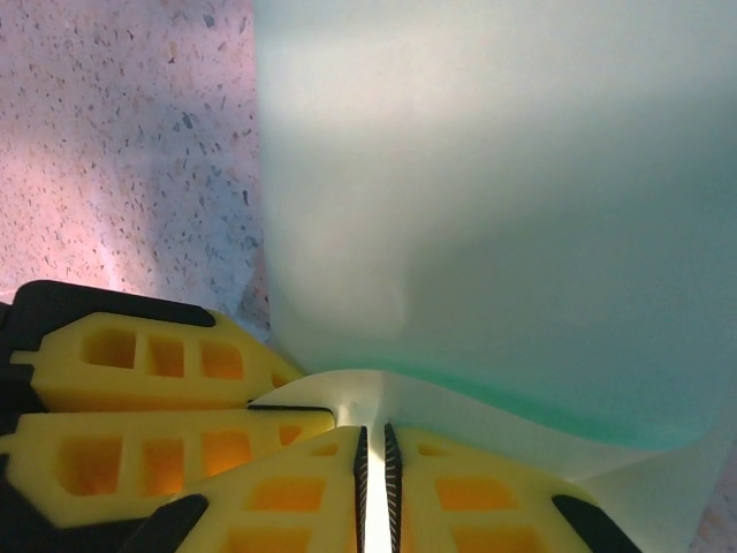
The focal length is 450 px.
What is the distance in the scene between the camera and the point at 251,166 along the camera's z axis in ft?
0.363

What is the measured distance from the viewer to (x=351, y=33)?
8.3 centimetres

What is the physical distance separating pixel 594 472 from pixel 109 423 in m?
0.086

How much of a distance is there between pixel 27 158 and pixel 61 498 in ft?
0.652

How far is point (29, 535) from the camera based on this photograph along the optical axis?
0.064 meters

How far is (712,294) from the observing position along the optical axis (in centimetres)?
6.0

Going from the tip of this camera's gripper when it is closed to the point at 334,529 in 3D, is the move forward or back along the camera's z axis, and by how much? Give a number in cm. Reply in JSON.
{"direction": "back", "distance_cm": 3.7}

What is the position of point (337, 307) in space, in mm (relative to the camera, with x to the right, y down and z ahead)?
(-7, 6, 105)

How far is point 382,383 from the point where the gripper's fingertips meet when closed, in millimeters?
15

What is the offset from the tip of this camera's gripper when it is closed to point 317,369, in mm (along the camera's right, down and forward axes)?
(-15, -12, 21)

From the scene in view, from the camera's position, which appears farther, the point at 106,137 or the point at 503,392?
the point at 106,137

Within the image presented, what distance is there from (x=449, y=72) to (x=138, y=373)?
0.082m

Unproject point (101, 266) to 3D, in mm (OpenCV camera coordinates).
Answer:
(-110, -6, 184)

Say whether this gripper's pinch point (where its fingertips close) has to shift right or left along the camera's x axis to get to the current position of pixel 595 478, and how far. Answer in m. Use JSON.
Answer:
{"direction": "right", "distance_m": 0.038}

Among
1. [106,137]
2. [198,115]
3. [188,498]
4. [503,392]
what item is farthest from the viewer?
[106,137]

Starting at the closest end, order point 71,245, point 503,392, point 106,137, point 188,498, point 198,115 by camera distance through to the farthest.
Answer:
point 188,498 < point 503,392 < point 198,115 < point 106,137 < point 71,245

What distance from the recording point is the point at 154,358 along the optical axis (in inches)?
3.89

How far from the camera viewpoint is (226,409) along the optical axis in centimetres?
9.4

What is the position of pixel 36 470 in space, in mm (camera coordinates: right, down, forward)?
(-52, 30, 70)

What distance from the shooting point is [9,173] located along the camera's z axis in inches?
8.93

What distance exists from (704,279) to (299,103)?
7.9cm

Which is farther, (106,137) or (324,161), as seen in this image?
(106,137)

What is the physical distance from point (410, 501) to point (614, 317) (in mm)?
41

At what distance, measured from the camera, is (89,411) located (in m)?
0.087

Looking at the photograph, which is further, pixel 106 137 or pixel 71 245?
pixel 71 245

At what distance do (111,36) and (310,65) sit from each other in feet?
0.282

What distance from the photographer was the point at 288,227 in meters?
0.107
